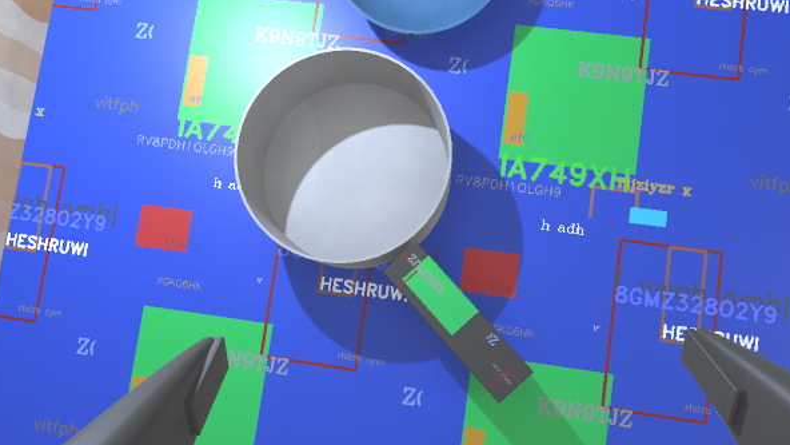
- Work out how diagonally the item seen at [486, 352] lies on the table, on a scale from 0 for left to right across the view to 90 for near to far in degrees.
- 48 deg
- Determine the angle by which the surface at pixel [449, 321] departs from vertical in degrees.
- 90 deg
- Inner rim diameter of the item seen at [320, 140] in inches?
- 7 in
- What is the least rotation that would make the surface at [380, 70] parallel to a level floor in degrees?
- 90 deg
